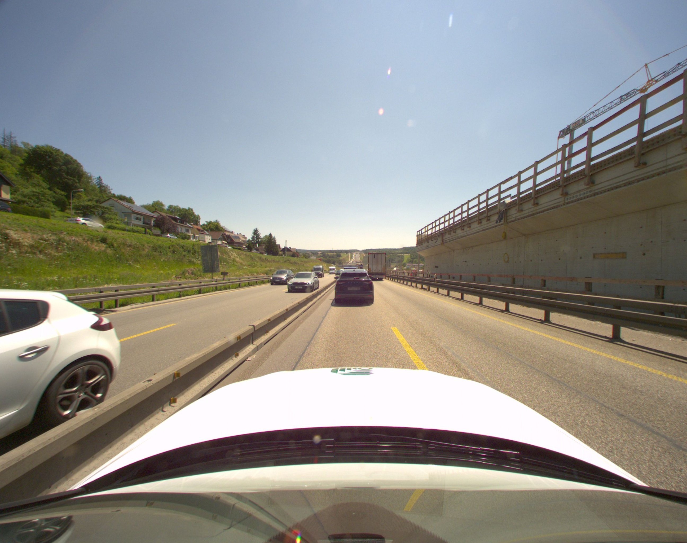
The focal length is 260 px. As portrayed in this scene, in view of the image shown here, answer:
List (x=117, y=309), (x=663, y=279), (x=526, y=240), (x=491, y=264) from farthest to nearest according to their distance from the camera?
(x=491, y=264), (x=526, y=240), (x=663, y=279), (x=117, y=309)

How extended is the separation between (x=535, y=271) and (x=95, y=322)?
16.7 meters

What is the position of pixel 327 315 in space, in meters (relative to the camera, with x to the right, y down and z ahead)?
(-0.70, 1.53, 8.75)

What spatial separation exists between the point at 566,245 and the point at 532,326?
7.28 metres

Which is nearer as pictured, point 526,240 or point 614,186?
point 614,186

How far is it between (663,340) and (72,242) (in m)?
44.1

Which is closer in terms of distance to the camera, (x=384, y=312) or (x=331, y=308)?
(x=384, y=312)

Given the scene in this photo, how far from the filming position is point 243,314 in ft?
30.6

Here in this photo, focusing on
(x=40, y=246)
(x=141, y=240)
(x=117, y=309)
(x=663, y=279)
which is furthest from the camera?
(x=141, y=240)

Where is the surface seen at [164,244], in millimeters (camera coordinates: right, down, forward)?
(-33024, -4486, 46259)

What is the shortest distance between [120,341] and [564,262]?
15.3 meters

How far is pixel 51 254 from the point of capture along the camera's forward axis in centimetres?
2431

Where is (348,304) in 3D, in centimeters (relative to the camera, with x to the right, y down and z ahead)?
(0, 153, 1155)

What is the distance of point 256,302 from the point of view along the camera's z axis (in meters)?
12.6

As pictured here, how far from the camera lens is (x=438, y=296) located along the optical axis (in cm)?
1475

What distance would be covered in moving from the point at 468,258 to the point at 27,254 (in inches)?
1478

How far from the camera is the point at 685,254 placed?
7.43 meters

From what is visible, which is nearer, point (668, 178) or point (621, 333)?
point (621, 333)

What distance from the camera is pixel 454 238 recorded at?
21.6 metres

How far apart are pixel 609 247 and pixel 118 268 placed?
39.5 meters

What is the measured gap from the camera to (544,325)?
692 centimetres

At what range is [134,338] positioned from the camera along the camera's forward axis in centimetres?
332

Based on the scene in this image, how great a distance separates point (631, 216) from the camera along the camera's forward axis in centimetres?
892
